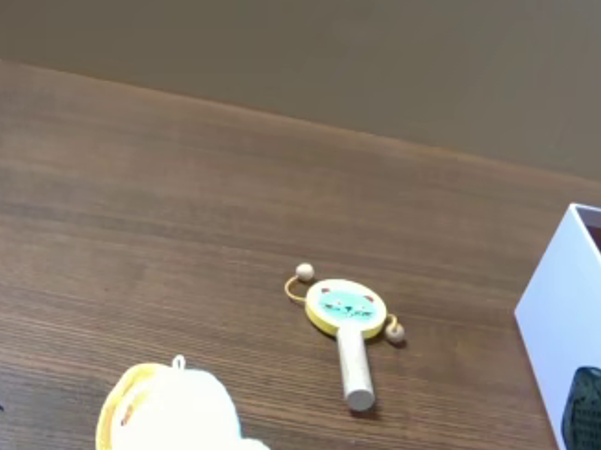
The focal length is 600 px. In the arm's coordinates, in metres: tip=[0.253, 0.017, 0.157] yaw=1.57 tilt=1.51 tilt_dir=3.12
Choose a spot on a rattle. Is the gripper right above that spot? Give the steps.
Rattle: at (348, 315)
Where the gripper would land: below the picture
Offset right in the picture: about 0.073 m
Offset up in the picture: about 0.206 m
Picture right, in the arm's axes = (cos(yaw), sin(yaw)) = (cos(1.57), sin(1.57)) = (0.001, 1.000)
Picture up, in the arm's axes = (-sin(yaw), cos(yaw)) = (-1.000, 0.001)
Move = offset right * picture right + offset up * picture up = 0.073 * (0.001, 1.000) + 0.206 * (-1.000, 0.001) = (-0.206, 0.073) m
Goal = tip + move = (0.253, 0.017) + (-0.206, 0.073) = (0.047, 0.090) m
Distance to move = sqrt((-0.206)^2 + 0.073^2) = 0.219 m
Lined up (within 0.02 m)? 0.219 >= 0.02, so no
